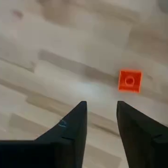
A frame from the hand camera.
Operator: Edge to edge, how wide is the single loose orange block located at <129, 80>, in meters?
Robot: 0.033 meters
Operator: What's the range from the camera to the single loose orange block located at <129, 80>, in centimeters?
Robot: 22.0 centimeters
